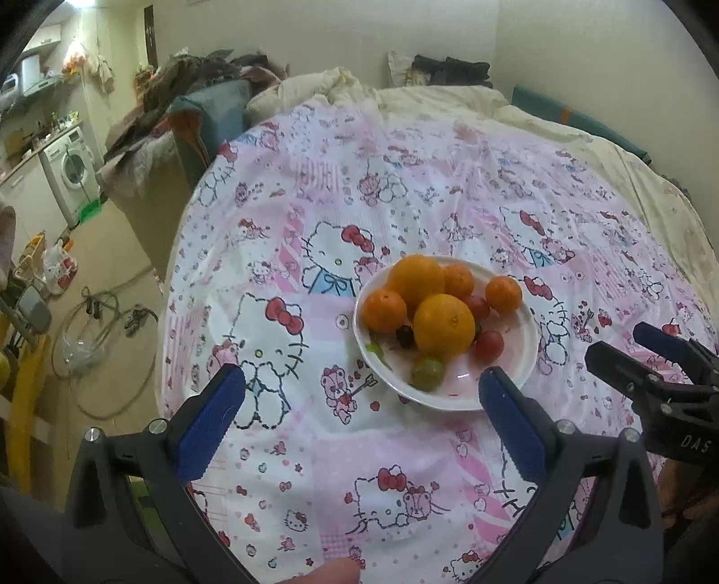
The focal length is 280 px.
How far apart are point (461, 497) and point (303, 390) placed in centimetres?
16.5

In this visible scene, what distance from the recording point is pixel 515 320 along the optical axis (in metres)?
0.276

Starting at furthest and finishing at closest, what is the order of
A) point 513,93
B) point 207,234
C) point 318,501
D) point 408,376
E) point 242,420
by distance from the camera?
point 513,93, point 207,234, point 408,376, point 242,420, point 318,501

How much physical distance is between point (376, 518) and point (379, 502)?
0.58 inches

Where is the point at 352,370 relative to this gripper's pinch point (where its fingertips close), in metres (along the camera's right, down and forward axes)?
(-0.008, 0.041, 0.117)

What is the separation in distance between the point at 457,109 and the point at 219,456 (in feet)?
4.508

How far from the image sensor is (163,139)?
1.632 feet

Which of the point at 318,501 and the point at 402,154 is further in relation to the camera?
the point at 402,154

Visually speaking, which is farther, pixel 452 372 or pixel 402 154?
pixel 402 154

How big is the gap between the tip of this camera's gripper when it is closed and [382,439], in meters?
0.120

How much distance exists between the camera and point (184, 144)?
1.179ft

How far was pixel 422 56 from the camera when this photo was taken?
113.7cm

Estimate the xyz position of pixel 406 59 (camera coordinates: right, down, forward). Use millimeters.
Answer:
(258, -1294, 1155)

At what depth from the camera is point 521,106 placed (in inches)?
43.06

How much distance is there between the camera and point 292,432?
0.643 feet

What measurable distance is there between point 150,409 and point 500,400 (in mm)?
943

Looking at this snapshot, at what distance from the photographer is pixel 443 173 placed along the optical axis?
507mm

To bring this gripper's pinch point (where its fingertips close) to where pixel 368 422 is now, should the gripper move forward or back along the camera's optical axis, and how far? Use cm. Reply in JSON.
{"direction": "forward", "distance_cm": 8.6}

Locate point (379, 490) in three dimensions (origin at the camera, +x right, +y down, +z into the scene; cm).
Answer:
(1.4, 15.6, 17.2)

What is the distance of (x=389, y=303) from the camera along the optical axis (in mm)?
253

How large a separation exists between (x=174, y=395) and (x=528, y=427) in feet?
1.073

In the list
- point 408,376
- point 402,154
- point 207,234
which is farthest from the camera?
point 402,154

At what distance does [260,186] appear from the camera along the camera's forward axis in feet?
1.395

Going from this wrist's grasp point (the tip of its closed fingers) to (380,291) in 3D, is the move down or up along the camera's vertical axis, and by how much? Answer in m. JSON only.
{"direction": "up", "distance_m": 0.031}

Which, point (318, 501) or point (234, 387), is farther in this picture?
point (318, 501)

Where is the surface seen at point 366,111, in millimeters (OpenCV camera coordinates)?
(18, -539, 723)

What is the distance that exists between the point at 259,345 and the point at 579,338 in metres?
0.383
